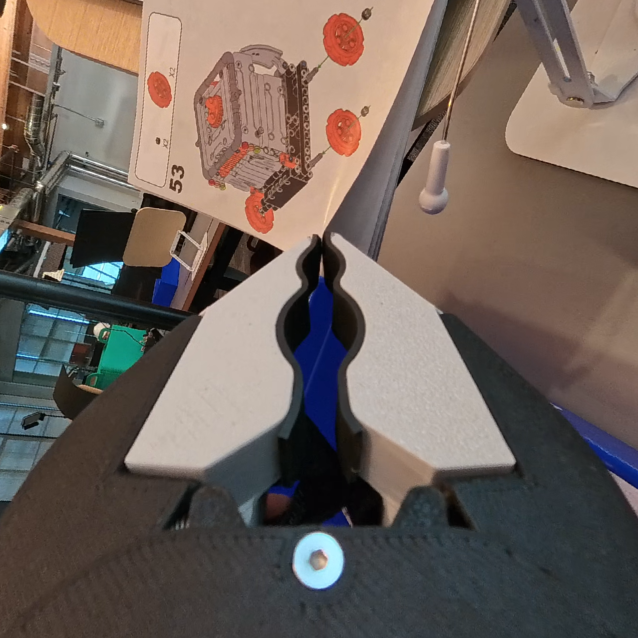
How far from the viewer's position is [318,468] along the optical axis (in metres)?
0.203

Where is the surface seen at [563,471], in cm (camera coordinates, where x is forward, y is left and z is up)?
(6.5, -3.8, -2.3)

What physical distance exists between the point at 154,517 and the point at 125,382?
2.9 cm

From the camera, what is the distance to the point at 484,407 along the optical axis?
2.94 inches

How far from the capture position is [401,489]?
0.232 feet

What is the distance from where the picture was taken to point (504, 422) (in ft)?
0.237

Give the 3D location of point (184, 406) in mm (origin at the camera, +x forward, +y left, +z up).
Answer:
(75, 24, -15)

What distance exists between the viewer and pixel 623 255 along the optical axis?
0.726 feet

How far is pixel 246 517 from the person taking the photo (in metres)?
0.082

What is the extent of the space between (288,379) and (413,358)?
0.026 meters

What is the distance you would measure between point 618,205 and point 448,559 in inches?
10.04

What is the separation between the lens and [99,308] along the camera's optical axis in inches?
32.04

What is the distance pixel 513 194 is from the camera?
29.3 cm

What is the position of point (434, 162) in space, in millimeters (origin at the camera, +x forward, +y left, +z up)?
(129, -39, 53)

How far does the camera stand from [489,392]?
0.077 m
